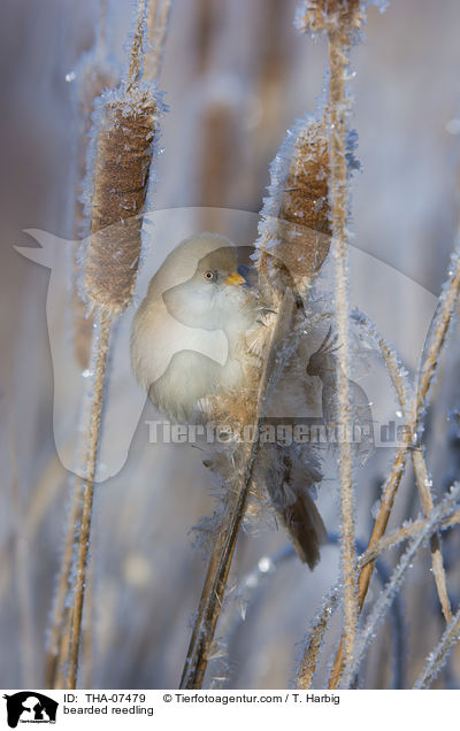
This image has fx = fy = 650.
What depth would a depth sensor at the camera report for the brown seed pod at (85, 100)? In cm, please. Answer in JSON.
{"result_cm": 30.4}
Estimate the camera's range to the small pale bird at (216, 364). In cm, please. Answer in JSON.
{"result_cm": 28.5}
Give me the longest visible dimension of the brown seed pod at (85, 100). In cm, please. Answer in JSON.
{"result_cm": 14.7}
